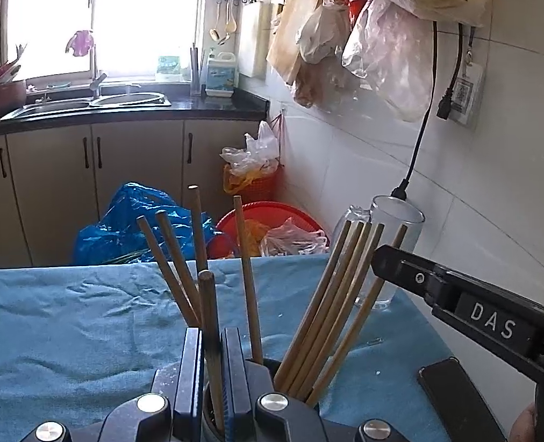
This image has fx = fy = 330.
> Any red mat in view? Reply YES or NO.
NO.
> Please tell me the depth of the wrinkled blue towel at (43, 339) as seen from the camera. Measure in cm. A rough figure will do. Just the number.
30
